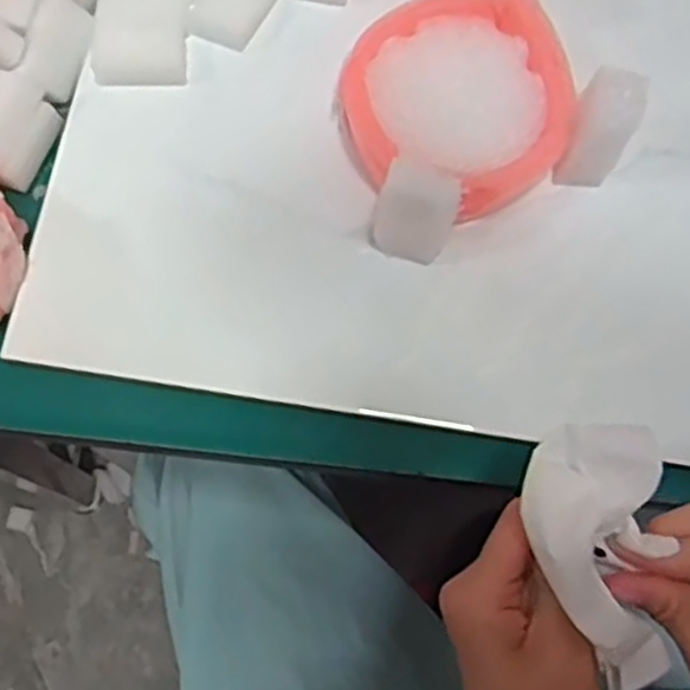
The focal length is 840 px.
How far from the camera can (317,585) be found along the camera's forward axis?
50.5cm

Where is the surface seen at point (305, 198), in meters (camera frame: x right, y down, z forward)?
(-0.018, -0.067, 0.385)

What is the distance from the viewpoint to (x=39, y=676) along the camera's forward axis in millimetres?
1018

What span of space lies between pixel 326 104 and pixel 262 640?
297 millimetres

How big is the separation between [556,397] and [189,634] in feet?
0.887

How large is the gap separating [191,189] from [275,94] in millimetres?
62

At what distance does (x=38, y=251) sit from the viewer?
14.70 inches

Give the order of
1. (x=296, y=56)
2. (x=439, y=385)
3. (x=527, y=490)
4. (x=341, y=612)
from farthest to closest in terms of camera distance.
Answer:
(x=341, y=612), (x=296, y=56), (x=439, y=385), (x=527, y=490)

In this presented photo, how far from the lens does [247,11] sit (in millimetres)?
406

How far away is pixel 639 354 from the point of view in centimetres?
36.8

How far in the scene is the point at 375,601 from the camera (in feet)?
1.700

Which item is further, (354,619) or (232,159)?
(354,619)

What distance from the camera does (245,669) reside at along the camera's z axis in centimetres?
48.3

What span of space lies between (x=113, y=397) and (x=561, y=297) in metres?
0.199

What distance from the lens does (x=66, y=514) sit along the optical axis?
1071mm

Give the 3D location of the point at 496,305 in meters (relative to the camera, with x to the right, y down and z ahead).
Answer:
(0.066, -0.017, 0.375)

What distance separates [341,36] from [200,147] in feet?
0.293

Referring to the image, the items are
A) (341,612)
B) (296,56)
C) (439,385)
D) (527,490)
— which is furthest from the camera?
(341,612)

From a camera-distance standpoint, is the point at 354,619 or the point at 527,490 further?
the point at 354,619

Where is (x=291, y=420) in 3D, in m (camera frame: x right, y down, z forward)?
(-0.024, 0.033, 0.365)

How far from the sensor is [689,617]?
0.923 ft

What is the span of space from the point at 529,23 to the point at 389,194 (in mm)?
112

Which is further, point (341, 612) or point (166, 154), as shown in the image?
point (341, 612)
